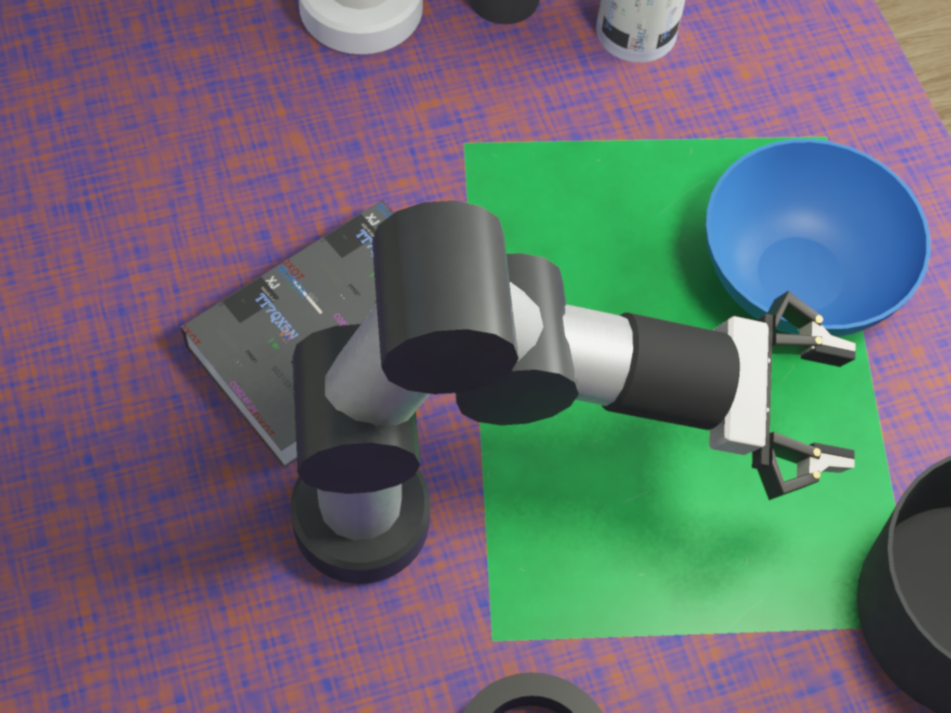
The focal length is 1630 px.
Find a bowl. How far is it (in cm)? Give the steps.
Position in the image: (817, 234)
Edge pixels: (708, 210), (927, 261)
Apparent size = √((927 − 708)² + (261 − 210)²) = 225 px
Actual size ≈ 17.0 cm
Distance = focal length × actual size ÷ apparent size = 1630 × 17.0 ÷ 225 = 123.2 cm
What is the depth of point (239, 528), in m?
1.180
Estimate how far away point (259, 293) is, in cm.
123.7
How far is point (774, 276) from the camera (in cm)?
129.5
